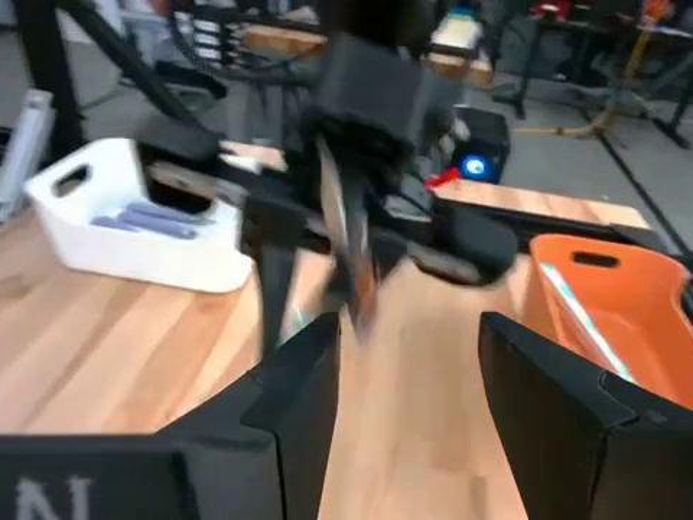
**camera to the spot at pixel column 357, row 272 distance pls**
0.20 meters

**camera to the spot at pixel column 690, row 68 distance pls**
3.72 meters

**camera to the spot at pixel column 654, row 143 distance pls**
3.58 meters

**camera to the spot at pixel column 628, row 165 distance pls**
3.17 meters

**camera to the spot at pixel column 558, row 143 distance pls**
3.36 meters

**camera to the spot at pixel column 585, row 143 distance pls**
3.42 meters

